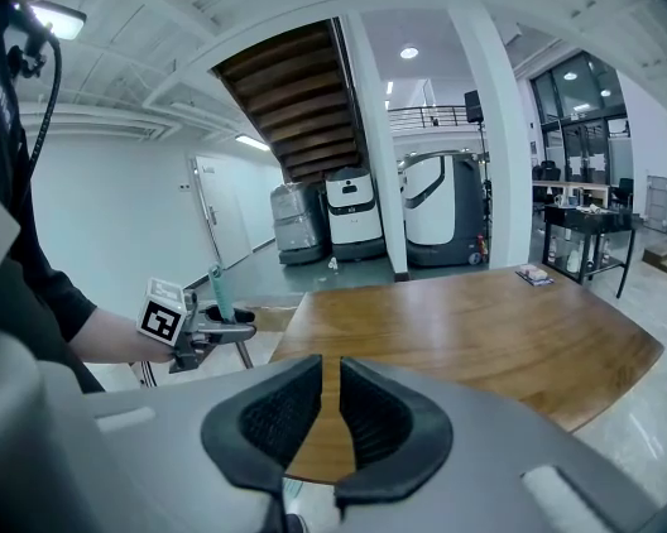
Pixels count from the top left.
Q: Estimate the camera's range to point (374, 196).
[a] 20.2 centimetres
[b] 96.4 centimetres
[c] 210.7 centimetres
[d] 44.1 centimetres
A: [c] 210.7 centimetres
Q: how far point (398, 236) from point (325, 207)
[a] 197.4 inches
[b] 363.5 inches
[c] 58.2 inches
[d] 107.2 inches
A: [c] 58.2 inches
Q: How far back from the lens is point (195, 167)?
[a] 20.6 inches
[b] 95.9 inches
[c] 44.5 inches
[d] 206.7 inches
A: [b] 95.9 inches
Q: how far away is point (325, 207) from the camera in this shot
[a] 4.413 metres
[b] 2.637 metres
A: [b] 2.637 metres
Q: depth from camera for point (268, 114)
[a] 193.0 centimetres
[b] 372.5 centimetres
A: [a] 193.0 centimetres
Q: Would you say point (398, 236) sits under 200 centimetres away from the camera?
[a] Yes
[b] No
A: [a] Yes
